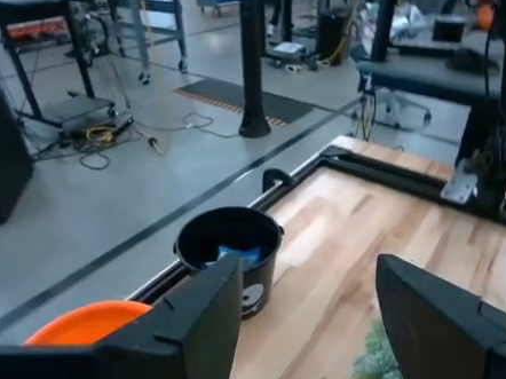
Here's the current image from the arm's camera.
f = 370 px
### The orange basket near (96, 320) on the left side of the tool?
Yep.

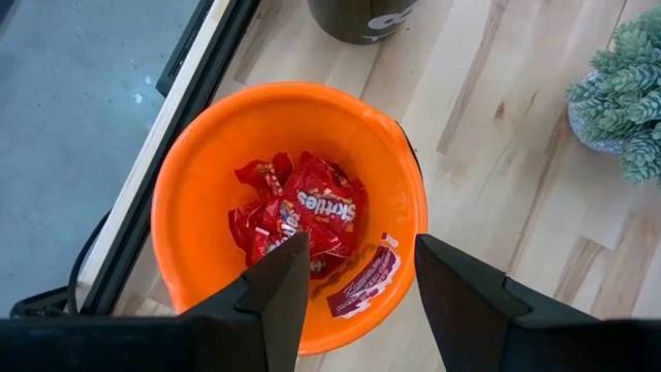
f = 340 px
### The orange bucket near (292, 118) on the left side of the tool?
Yep.

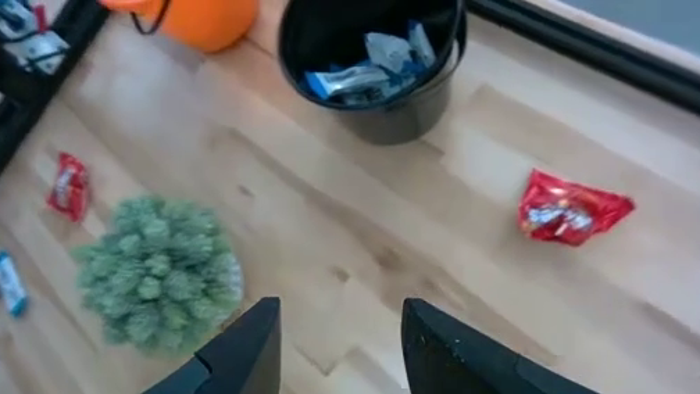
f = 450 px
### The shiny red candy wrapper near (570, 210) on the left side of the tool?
Nope.

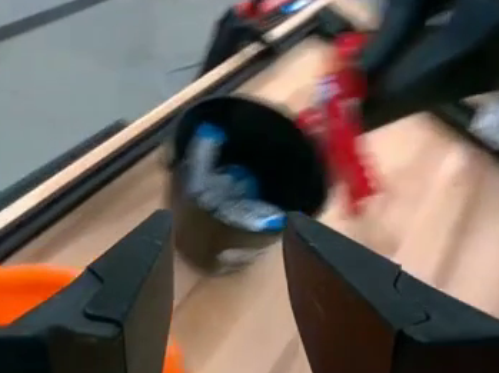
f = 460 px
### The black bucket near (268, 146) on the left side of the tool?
Nope.

